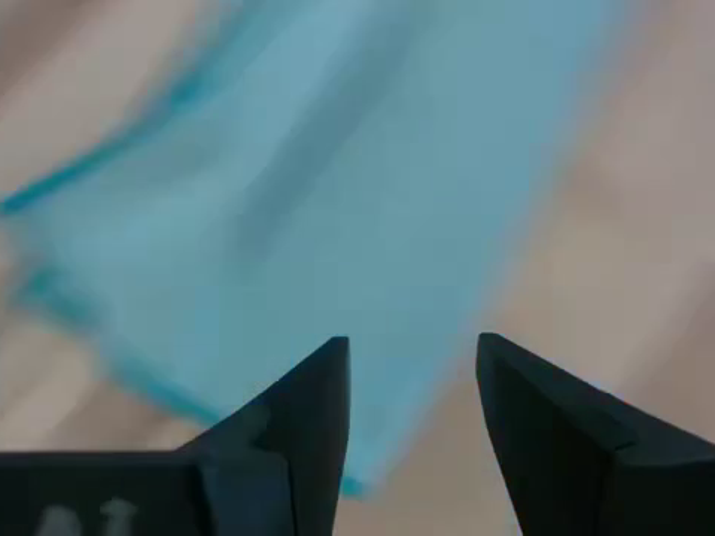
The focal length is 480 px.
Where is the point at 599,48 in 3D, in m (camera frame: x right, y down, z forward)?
(0.106, -0.096, 0.208)

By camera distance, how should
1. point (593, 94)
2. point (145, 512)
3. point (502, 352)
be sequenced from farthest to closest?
point (593, 94)
point (502, 352)
point (145, 512)

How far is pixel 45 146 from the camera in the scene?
19.1 centimetres

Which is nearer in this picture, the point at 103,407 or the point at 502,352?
the point at 502,352

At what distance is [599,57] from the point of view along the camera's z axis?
20.8cm

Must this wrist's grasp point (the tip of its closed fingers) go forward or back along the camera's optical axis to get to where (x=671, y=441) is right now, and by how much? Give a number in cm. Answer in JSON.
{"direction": "back", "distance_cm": 5.0}

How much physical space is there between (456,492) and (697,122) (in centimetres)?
19.0

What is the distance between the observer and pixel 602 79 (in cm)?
20.7

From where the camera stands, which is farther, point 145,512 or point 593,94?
point 593,94

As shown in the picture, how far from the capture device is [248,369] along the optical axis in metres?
0.188

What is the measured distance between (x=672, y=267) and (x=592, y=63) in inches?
3.73

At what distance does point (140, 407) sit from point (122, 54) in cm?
14.1

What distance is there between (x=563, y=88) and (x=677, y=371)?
5.10 inches

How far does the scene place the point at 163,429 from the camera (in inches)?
7.29

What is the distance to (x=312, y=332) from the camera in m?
0.190

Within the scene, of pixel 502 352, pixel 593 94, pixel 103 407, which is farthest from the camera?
pixel 593 94

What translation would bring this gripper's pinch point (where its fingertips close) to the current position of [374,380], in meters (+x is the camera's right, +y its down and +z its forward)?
(-0.005, 0.024, 0.080)

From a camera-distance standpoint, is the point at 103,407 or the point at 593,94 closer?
the point at 103,407

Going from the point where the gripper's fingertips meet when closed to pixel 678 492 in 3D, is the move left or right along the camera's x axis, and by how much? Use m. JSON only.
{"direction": "right", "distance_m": 0.019}

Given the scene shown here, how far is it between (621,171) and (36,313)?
0.245 metres

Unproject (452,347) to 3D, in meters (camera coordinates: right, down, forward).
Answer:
(0.038, 0.032, 0.194)

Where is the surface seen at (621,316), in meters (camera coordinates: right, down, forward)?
(0.111, 0.020, 0.199)

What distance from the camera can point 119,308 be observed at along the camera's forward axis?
0.617ft

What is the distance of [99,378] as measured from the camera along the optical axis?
0.186 metres

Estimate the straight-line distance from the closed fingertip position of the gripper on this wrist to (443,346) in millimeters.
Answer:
88

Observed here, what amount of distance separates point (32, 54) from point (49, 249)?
0.079 meters

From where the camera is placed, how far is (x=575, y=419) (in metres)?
0.065
